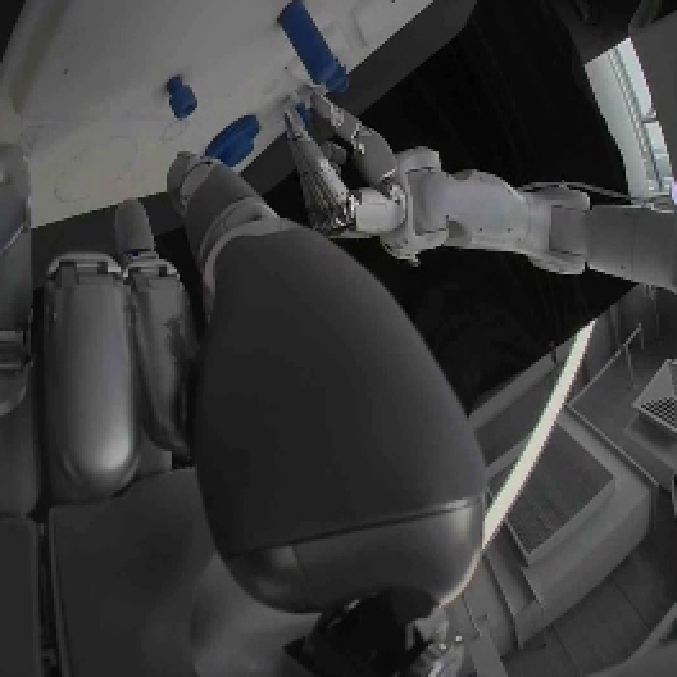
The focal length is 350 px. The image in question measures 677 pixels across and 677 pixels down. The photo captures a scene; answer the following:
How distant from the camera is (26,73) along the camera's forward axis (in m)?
0.066

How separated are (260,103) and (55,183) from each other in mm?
200

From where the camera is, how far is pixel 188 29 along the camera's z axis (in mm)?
110

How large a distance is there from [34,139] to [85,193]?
89 millimetres

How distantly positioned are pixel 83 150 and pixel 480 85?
1.525m

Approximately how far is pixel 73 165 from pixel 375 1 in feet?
0.820

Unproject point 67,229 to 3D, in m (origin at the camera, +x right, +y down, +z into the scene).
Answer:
(-0.221, -0.068, 0.218)

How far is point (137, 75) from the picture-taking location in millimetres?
110

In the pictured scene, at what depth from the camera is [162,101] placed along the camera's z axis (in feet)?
0.470

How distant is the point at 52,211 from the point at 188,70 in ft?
0.425

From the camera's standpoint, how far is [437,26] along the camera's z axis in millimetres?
482

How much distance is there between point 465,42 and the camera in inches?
46.73

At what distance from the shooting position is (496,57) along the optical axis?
120.5 centimetres

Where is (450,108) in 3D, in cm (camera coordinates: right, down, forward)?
(50.0, -71.3, 129.3)

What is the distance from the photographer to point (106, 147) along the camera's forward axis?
0.159 m

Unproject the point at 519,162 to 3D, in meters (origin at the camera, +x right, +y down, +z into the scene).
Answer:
(0.814, -0.550, 1.363)

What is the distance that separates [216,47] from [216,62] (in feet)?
0.041

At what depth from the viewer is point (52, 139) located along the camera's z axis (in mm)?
114
